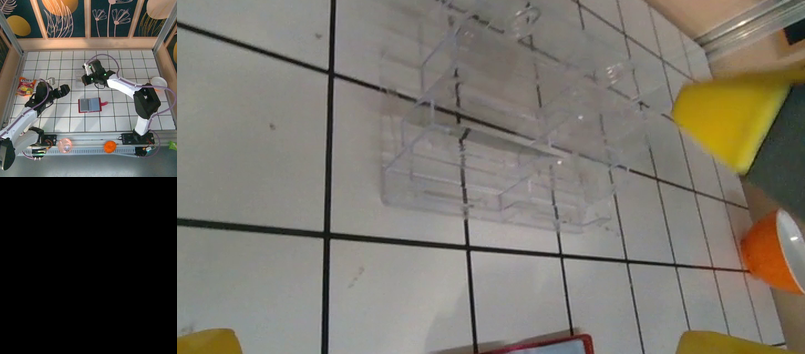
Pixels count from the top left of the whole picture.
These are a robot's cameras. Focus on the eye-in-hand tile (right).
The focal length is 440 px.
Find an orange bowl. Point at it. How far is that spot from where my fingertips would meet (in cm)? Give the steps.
Where the fingertips would meet: pixel (457, 351), depth ≈ 9.4 cm
Orange bowl: pixel (779, 250), depth ≈ 55.4 cm
Forward = object depth − fingertip depth = 55.4 − 9.4 = 46.0 cm
Right of the fingertips ≈ 41.9 cm
Down from the fingertips ≈ 4.0 cm
Distance = √(forward² + right² + down²) = √(46.0² + 41.9² + 4.0²) = 62.4 cm
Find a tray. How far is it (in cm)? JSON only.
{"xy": [464, 128], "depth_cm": 32.0}
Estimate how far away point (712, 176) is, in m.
0.624
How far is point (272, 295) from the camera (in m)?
0.208
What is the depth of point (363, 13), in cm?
29.4
